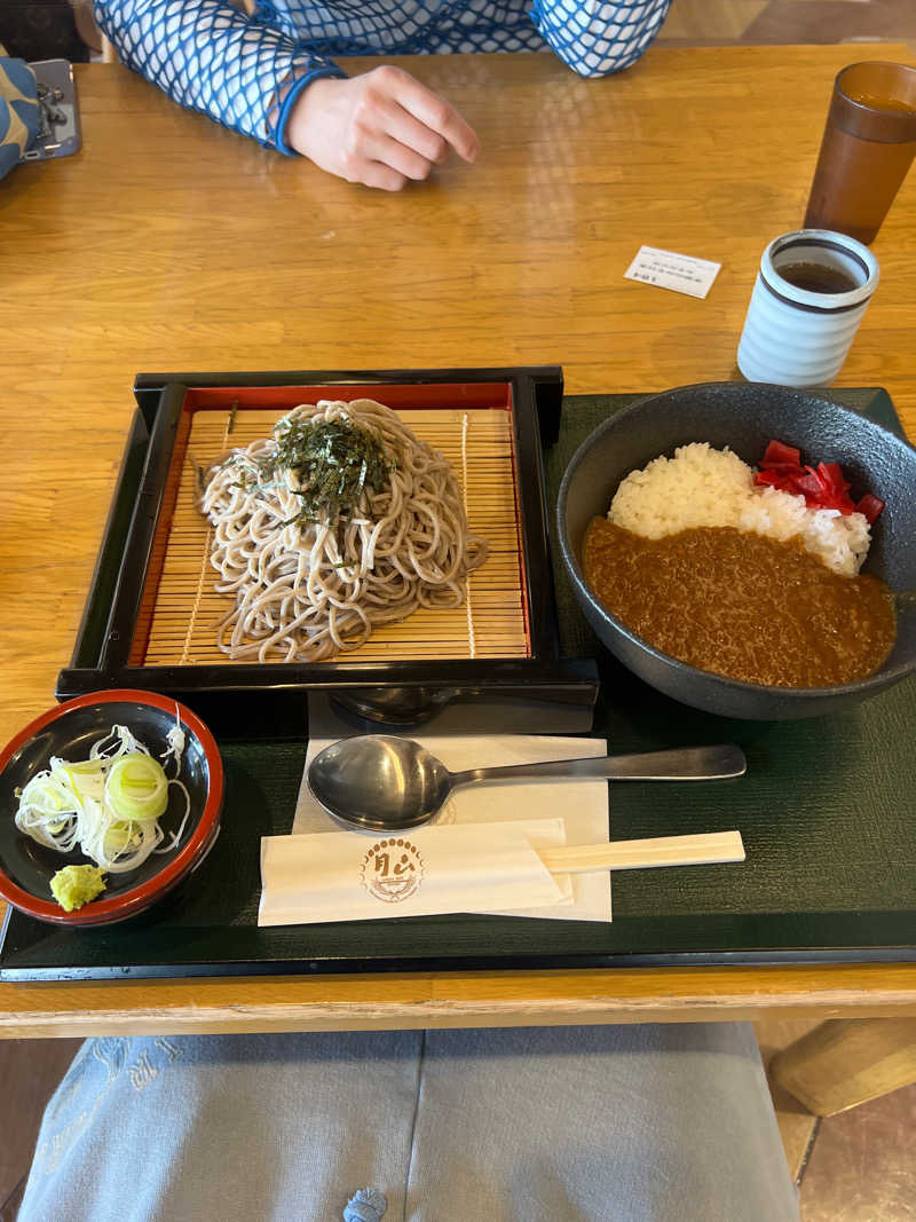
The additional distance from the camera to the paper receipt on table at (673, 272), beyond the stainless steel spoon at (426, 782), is 23.8 cm.
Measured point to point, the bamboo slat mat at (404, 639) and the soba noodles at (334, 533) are 6.0 cm apart.
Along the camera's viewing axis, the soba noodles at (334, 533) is 58.9 cm out.
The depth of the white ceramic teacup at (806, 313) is 64.4 cm.
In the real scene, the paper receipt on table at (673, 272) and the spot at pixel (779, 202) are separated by 10.7 cm, point to point.
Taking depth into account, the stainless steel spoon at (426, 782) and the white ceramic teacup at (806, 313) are 31.7 cm apart.
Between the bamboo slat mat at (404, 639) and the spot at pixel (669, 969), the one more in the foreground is the spot at pixel (669, 969).
